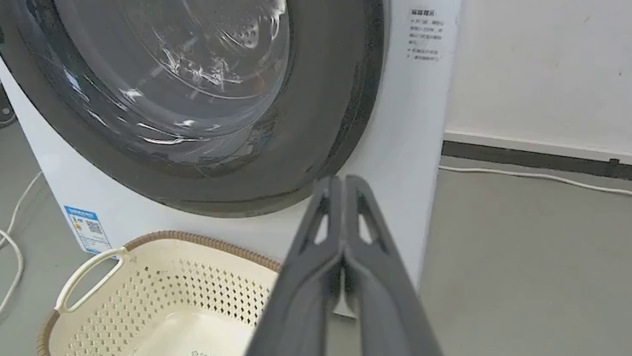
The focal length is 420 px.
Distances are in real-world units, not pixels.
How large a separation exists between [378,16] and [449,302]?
537 millimetres

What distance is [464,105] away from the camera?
953 mm

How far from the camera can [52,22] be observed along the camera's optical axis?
50.6 cm

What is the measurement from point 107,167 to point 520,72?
80.7 centimetres

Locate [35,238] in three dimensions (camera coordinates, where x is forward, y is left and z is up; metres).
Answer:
(0.883, 0.583, -0.126)

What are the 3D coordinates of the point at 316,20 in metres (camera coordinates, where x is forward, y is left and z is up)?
(0.368, 0.000, 0.140)

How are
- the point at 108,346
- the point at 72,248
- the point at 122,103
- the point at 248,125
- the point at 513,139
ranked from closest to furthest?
the point at 248,125, the point at 122,103, the point at 108,346, the point at 72,248, the point at 513,139

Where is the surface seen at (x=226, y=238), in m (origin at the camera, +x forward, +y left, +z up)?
(0.636, 0.134, -0.091)

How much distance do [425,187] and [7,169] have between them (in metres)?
1.128

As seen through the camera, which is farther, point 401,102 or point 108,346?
point 108,346

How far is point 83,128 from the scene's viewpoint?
548 millimetres

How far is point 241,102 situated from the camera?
51.9 cm

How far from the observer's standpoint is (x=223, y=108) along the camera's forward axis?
53.6 cm

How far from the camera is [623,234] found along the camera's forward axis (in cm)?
80.4

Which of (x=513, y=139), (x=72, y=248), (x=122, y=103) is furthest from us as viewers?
(x=513, y=139)

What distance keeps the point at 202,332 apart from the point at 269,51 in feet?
1.503

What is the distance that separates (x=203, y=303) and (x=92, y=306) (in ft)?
0.544

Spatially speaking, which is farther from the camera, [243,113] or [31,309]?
[31,309]

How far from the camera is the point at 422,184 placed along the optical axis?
1.535 feet

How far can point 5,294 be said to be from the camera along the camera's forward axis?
764 millimetres

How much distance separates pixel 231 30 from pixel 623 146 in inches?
34.78

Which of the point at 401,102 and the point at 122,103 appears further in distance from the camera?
the point at 122,103

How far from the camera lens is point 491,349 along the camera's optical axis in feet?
2.082
